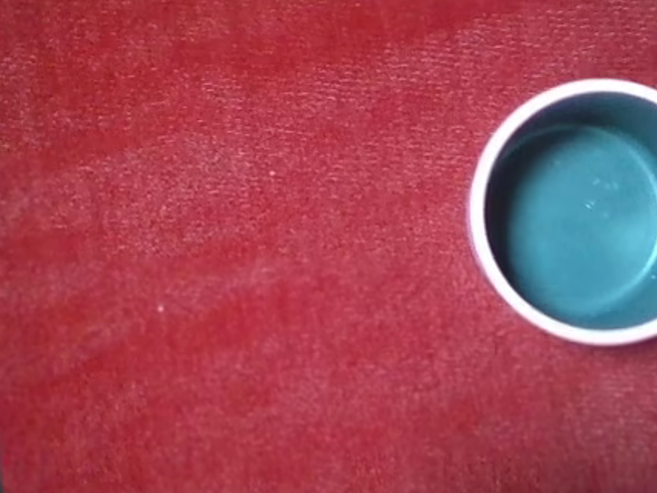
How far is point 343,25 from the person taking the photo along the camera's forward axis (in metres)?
0.378

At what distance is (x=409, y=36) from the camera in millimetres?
377

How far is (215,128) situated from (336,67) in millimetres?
55

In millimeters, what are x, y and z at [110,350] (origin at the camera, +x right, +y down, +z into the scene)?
(-88, 42, 380)

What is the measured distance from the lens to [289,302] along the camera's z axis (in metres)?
0.377

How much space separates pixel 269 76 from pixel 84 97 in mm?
75

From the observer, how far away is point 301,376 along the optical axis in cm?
37.7

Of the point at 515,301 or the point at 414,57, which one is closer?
the point at 515,301

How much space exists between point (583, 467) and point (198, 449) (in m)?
0.153

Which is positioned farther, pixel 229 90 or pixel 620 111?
pixel 229 90

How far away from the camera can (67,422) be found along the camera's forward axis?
381mm

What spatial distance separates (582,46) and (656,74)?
1.23 inches

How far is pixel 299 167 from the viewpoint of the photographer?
378 mm

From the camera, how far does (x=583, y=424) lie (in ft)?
1.219

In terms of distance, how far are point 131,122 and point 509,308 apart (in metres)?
0.170

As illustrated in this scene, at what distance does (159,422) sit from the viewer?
379 mm

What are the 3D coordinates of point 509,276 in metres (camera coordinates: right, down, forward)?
(0.072, 0.012, 0.371)

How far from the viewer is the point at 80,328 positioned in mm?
381

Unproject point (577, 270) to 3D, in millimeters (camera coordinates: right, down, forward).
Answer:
(98, 9, 370)

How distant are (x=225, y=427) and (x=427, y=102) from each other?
15.4cm

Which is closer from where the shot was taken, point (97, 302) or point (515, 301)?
point (515, 301)
